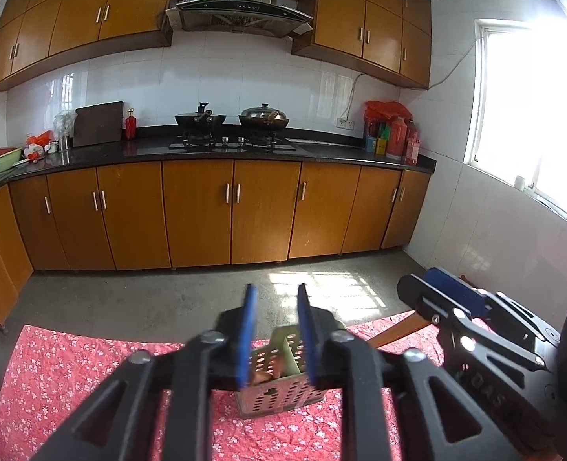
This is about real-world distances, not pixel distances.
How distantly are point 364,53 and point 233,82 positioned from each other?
3.087ft

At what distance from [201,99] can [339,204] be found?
1.186 meters

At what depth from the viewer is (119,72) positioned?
111.6cm

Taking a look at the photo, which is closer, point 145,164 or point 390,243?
point 145,164

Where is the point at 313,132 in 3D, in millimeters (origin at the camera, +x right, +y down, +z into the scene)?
(241, -773, 1794)

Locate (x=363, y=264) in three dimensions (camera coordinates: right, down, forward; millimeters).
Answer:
(609, 256, 1759)

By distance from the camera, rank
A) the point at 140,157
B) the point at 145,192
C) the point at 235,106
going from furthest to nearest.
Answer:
the point at 235,106 → the point at 145,192 → the point at 140,157

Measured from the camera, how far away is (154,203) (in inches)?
44.73

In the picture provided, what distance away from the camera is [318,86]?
1.628 m

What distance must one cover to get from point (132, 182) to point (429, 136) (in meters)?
2.131

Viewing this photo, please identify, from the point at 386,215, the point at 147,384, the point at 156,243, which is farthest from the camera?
the point at 386,215

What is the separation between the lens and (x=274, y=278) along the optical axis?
4.968ft

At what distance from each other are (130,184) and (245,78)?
106.5 cm

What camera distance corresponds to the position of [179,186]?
114.1 centimetres

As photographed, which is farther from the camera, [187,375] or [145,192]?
[145,192]

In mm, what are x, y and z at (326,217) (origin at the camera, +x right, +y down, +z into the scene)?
(279, -81, 1534)

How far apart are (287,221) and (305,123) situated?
84.8 centimetres

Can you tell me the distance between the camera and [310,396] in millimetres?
271

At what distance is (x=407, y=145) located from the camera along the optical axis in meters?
1.636

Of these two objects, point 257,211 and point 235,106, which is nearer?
point 257,211

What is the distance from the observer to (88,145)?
120.7 cm

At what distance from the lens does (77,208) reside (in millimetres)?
972

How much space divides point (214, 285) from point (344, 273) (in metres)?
0.880
